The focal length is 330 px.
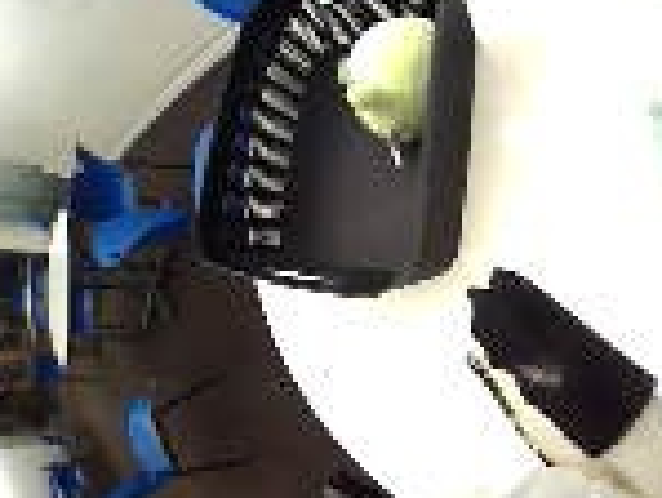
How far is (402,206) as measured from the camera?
1.242 ft

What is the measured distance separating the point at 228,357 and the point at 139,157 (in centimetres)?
220.0

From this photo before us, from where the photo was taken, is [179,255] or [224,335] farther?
[179,255]

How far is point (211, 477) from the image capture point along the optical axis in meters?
1.97

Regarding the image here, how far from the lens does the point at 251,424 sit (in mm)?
1739

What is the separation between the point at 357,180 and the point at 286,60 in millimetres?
217

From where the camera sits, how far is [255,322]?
1.76 meters

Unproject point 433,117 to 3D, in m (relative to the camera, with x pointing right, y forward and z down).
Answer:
(0.071, 0.224, -0.096)

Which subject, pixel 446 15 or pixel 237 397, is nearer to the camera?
pixel 446 15

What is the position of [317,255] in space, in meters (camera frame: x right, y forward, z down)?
(-0.019, 0.453, 0.009)

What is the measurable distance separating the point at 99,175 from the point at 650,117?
2.02 meters

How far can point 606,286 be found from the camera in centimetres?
23.5

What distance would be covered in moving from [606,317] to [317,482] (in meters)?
1.65

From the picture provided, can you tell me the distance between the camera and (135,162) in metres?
1.90

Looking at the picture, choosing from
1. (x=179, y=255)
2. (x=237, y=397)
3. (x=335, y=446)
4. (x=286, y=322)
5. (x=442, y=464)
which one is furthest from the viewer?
(x=179, y=255)

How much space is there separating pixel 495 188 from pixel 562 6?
241 mm

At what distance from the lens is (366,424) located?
0.39 m

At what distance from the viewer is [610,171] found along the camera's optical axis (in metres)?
0.24

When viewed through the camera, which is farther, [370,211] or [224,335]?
[224,335]

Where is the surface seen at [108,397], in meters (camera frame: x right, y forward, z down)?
(-2.518, 3.204, 1.595)

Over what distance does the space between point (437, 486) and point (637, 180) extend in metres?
0.39

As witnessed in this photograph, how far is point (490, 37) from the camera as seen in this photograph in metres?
0.32

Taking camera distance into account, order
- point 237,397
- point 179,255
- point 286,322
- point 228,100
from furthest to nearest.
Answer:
point 179,255 > point 237,397 > point 286,322 > point 228,100
